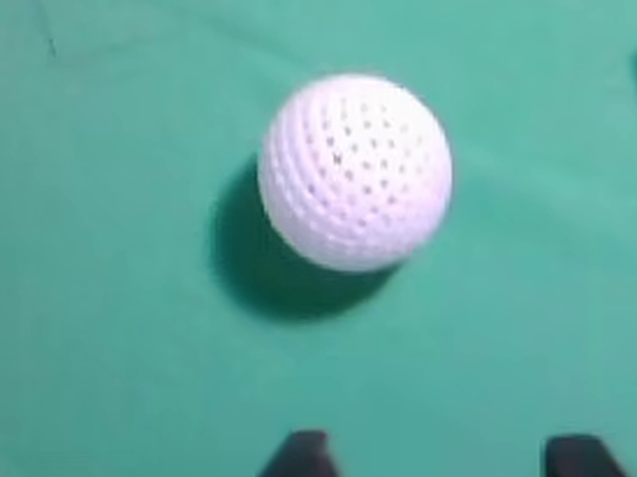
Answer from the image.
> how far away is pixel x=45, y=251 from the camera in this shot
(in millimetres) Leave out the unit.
268
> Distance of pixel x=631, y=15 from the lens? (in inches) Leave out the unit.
10.5
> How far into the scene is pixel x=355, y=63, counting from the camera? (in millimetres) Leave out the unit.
270
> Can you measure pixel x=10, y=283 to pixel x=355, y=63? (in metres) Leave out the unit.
0.093
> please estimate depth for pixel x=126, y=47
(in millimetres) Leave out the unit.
275
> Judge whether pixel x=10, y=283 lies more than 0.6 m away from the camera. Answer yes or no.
No.
